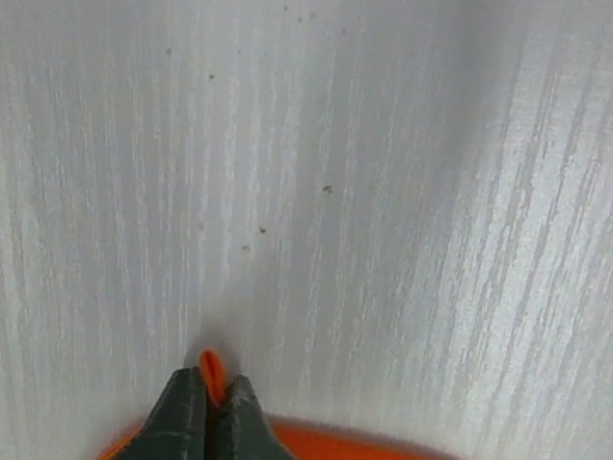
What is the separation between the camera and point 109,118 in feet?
0.413

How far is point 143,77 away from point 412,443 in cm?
9.0

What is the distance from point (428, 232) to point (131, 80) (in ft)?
0.192

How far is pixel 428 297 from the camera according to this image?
0.141 m

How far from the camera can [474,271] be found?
0.460 feet

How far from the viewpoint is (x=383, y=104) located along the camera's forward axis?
0.423ft

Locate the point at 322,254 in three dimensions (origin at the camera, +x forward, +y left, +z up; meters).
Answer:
(0.137, -0.003, -0.005)

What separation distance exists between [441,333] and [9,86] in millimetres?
91

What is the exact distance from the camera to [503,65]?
0.128 m

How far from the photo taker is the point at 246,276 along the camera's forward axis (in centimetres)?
13.7

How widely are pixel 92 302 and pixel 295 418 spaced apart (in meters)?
0.047

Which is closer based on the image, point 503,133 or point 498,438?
point 503,133

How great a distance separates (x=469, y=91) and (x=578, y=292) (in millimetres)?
44

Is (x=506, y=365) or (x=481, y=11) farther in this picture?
(x=506, y=365)

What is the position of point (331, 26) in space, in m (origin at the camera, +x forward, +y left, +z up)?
(0.124, -0.003, 0.033)

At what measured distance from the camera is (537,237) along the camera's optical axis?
0.456ft

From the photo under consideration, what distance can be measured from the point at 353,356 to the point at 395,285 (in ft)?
0.055

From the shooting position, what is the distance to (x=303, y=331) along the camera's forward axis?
14.2 cm

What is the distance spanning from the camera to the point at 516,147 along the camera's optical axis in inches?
5.24

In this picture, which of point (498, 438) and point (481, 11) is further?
point (498, 438)

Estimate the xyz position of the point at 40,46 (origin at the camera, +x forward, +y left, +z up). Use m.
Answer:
(0.121, 0.045, 0.031)
